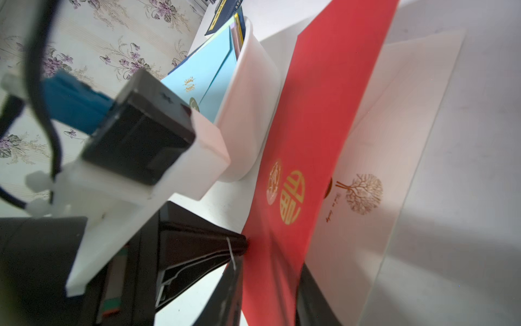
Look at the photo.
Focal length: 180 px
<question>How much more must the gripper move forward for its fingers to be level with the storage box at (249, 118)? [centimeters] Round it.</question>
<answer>approximately 11 cm</answer>
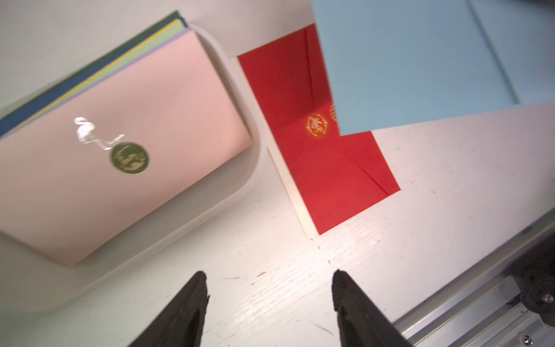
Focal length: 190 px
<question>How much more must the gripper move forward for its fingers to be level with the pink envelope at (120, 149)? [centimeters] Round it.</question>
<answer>approximately 9 cm</answer>
